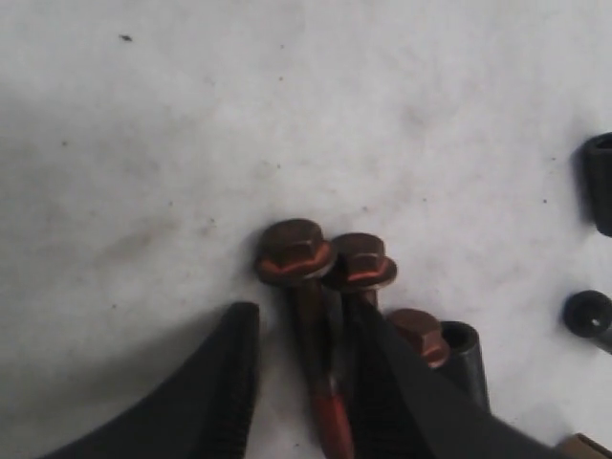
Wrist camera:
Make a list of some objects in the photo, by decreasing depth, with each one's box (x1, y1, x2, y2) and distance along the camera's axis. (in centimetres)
- black cylindrical tube: [563, 291, 612, 354]; 16.8 cm
- black cylindrical tube: [436, 321, 491, 412]; 13.6 cm
- brown hex flange bolt: [387, 309, 450, 368]; 13.0 cm
- brown hex flange bolt: [324, 232, 398, 307]; 11.5 cm
- brown hex flange bolt: [255, 219, 354, 459]; 10.7 cm

